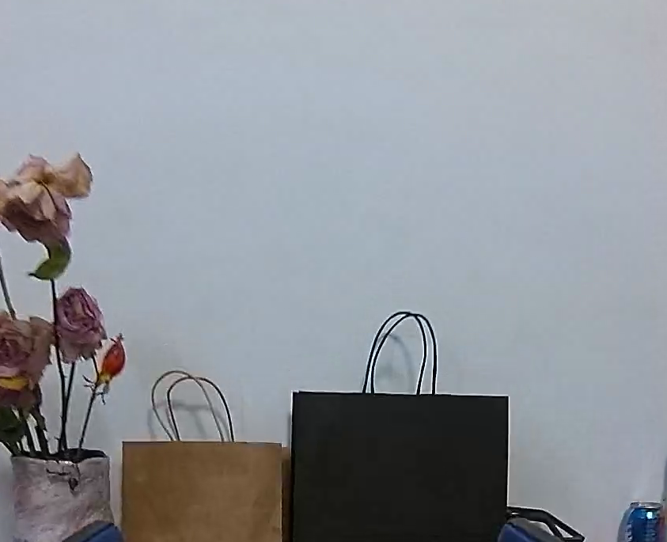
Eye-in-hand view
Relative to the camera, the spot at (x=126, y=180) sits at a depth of 79 centimeters.
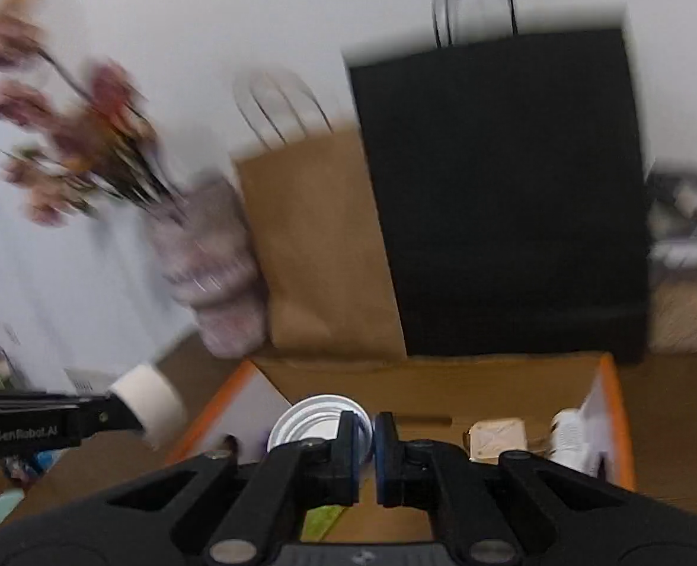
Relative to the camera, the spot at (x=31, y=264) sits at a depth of 99 centimeters.
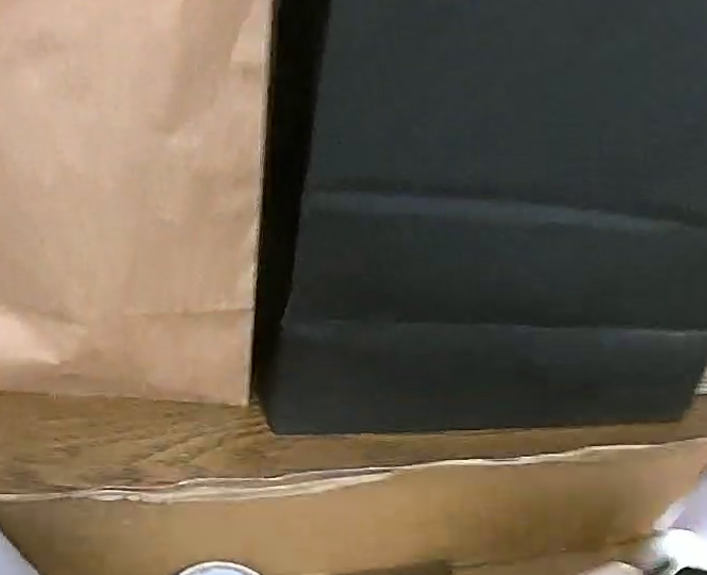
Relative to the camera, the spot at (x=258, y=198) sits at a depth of 34 centimeters.
